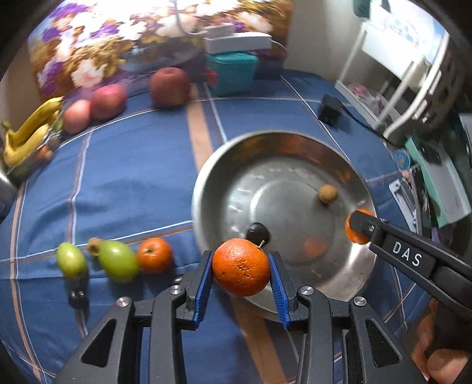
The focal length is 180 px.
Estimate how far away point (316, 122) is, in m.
0.293
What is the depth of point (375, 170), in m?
0.265
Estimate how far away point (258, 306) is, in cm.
13.5
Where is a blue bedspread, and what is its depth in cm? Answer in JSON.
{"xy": [118, 165], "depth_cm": 20.7}
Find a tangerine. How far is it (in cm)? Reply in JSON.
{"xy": [240, 270], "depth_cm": 9.3}
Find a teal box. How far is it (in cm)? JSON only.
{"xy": [232, 72], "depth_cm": 24.8}
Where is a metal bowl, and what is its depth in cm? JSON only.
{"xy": [206, 177], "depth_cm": 18.0}
